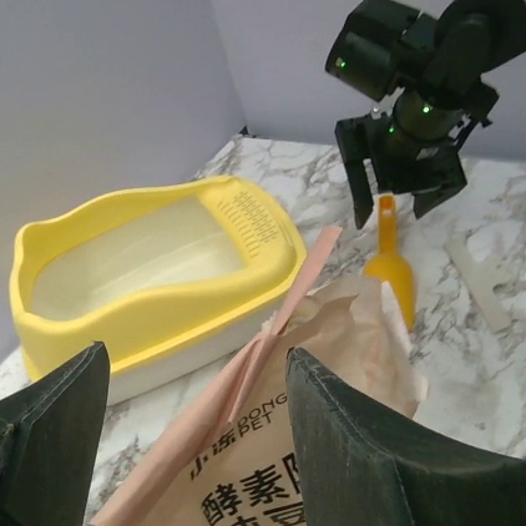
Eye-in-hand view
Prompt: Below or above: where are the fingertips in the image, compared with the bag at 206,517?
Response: Above.

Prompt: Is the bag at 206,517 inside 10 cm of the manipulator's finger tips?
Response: No.

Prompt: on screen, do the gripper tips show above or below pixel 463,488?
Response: Above.

